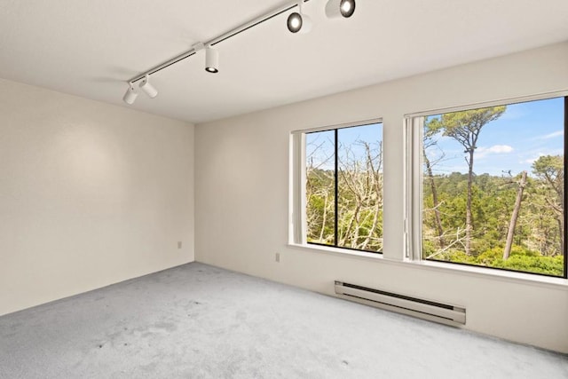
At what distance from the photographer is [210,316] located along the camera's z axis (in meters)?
2.75

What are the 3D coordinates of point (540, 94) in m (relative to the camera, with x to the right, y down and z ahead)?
(2.09, -0.78, 2.21)

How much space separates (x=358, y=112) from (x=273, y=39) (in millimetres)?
1417

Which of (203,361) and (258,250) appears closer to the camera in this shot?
(203,361)

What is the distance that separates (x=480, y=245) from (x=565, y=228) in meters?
0.61

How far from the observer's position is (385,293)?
2.91 meters

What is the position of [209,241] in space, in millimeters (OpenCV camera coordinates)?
(-1285, 897, 4648)

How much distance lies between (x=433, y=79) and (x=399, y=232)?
157 centimetres

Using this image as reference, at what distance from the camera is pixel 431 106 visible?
266cm

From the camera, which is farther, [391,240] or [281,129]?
[281,129]

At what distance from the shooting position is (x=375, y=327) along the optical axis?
2.52m

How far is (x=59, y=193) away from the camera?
10.5ft

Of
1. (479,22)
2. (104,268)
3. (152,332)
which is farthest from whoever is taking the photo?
(104,268)

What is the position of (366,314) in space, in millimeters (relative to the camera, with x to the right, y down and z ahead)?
(852, 1284, 2785)

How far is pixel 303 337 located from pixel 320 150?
2349 mm

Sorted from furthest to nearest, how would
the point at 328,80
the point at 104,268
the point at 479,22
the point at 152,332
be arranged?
the point at 104,268
the point at 328,80
the point at 152,332
the point at 479,22

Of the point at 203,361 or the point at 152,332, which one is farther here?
the point at 152,332

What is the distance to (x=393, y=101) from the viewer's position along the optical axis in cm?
288

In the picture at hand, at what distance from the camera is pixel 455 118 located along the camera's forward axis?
8.95ft

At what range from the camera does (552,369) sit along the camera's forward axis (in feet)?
6.40

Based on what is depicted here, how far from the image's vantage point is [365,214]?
3.52 metres

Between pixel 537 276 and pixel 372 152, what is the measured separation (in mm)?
1984

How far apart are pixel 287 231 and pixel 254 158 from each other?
1.20 meters
